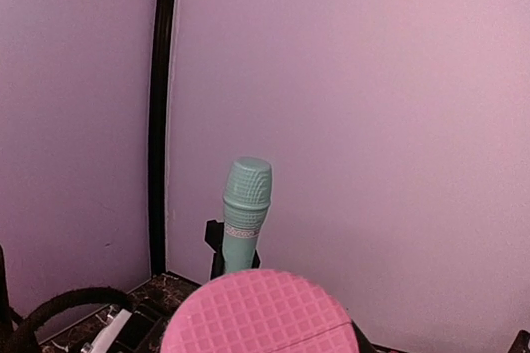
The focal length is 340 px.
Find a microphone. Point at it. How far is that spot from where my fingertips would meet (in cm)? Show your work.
Where the fingertips would meet: pixel (254, 333), depth ≈ 9.4 cm
Microphone: pixel (248, 188), depth ≈ 29.9 cm
Forward = object depth - fingertip depth = 29.9 - 9.4 = 20.5 cm
Right of the fingertips ≈ -0.5 cm
Down from the fingertips ≈ -2.7 cm
Straight-line distance = √(forward² + right² + down²) = √(20.5² + (-0.5)² + (-2.7)²) = 20.7 cm
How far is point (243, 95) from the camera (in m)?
0.671
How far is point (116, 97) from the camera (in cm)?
66.4
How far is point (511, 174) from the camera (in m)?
0.460
